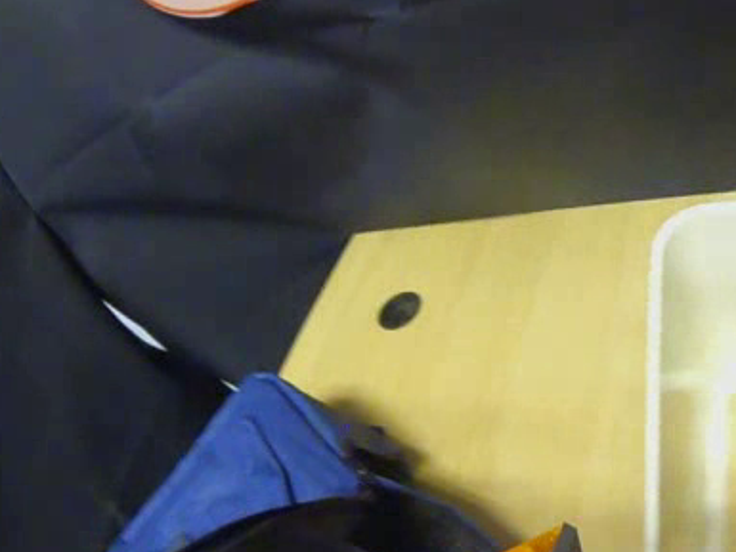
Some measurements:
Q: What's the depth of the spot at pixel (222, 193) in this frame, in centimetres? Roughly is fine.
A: Looks like 77 centimetres.
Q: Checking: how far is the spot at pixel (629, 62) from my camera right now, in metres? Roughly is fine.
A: 0.42 metres.
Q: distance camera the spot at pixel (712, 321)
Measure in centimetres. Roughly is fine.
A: 36 centimetres or so.
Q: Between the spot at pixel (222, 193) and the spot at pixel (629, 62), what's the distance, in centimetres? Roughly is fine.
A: It comes to 52 centimetres.
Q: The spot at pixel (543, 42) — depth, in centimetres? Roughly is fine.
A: 43 centimetres, roughly.
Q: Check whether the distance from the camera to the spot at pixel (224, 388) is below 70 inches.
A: yes
